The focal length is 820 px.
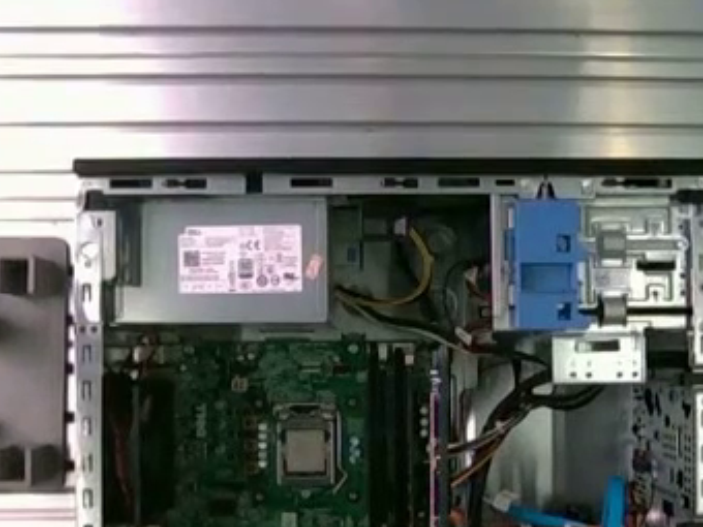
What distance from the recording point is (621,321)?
20.16 inches

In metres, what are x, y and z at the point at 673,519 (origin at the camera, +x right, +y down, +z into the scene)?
(0.229, 0.182, 0.556)

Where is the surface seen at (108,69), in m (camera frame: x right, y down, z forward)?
(-0.201, -0.159, 0.710)

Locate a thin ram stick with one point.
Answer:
[435,509]

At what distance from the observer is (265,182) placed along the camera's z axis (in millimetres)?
524

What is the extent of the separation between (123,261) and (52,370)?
0.655 feet

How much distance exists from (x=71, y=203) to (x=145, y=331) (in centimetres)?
17.6

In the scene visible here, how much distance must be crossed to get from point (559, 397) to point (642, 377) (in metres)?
0.069

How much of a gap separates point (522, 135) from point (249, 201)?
27.6 cm

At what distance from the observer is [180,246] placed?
1.741ft

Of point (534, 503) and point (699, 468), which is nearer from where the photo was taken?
point (699, 468)

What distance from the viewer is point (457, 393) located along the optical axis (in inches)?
26.02

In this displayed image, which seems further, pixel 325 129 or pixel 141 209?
pixel 325 129

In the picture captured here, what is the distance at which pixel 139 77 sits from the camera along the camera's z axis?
0.709 meters

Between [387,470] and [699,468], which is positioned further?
[387,470]

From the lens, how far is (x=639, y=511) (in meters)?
0.502

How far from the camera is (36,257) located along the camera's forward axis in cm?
65.4

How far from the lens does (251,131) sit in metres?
0.701
